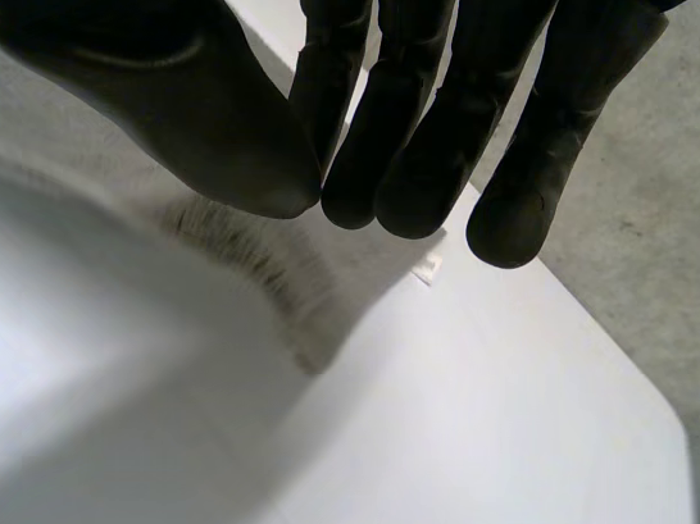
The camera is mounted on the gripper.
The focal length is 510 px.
[request] So how far away from us is the point at (608, 282) in this picture?
[reply] around 64.6 centimetres
[request] Find out if the point at (568, 332) is farther than 30 centimetres from the camera
[reply] yep
[request] please estimate depth for the point at (140, 405)
[reply] around 22.7 centimetres
[request] What's the front-to-back distance from the point at (230, 396) to the point at (531, 437), relative to the camera?
[reply] around 13.8 centimetres
[request] How far off is the point at (412, 466) from whoever took this picture?
[reply] around 30.0 centimetres
[request] Give me the depth of the point at (685, 173).
[reply] around 57.4 centimetres
[request] Q: distance between the point at (531, 437) and the point at (608, 282)?
[reply] around 33.2 centimetres
